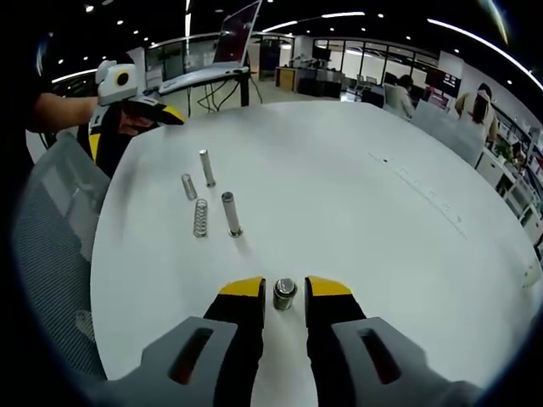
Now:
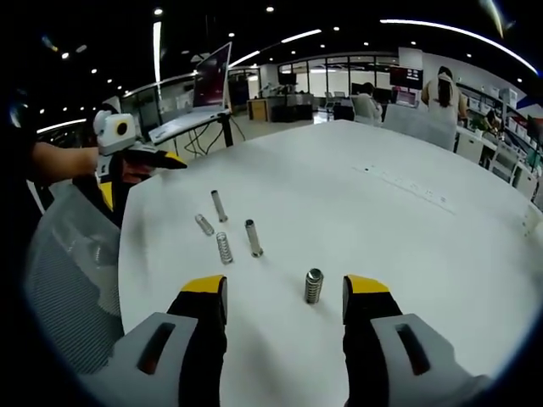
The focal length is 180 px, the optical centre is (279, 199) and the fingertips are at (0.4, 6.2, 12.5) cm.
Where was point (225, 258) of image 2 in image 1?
[198, 229]
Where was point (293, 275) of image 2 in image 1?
[270, 265]
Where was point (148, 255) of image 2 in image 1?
[129, 210]
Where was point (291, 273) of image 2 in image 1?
[268, 265]
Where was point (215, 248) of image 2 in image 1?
[192, 217]
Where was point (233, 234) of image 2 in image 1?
[216, 203]
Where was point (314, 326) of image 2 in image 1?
[284, 332]
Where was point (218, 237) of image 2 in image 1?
[198, 204]
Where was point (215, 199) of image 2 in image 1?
[203, 161]
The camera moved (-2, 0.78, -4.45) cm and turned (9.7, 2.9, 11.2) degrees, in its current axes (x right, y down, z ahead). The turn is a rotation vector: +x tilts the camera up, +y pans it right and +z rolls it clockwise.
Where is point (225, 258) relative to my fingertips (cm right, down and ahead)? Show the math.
In image 1: (198, 229)
Lens distortion: small
Corrected for the turn = (198, 229) rotated by (-9.7, -2.9, -11.2) degrees = (193, 280)
Shift in x = 193 − 225 = -32 px
Pixels from centre = 193 − 279 = -86 px
Depth = (focal length × move right − pixels from centre × move ahead) ÷ shift = (180 × (-2) − (-86) × (-4.45)) ÷ (-32) = (-360 − 382.7) ÷ (-32) = -742.7 ÷ (-32) = 23.2 cm
Right of the camera ≈ -7.5 cm
Down from the camera ≈ 8.2 cm
From the fingertips = (right, down, depth) − fingertips = (-7.5, 8.2, 23.2) − (0.4, 6.2, 12.5) = (-7.9, 2.0, 10.7) cm
Between the fingers? no
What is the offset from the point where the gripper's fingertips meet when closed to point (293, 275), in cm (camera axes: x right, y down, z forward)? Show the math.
In image 1: (270, 265)
Lens distortion: small
Corrected for the turn = (270, 265) rotated by (-9.7, -2.9, -11.2) degrees = (277, 304)
Shift in y = 304 − 275 = 29 px
Pixels from centre = 304 − 199 = 105 px
Depth = (focal length × move down − pixels from centre × move ahead) ÷ shift = (180 × 0.78 − 105 × (-4.45)) ÷ 29 = (140.4 − (-467.25)) ÷ 29 = 607.65 ÷ 29 = 21.0 cm
Right of the camera ≈ 1.8 cm
Down from the camera ≈ 9.5 cm
From the fingertips = (right, down, depth) − fingertips = (1.8, 9.5, 21.0) − (0.4, 6.2, 12.5) = (1.4, 3.3, 8.5) cm
Between the fingers? no
